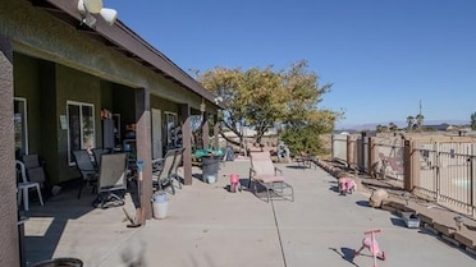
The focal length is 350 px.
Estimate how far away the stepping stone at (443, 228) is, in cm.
537.1
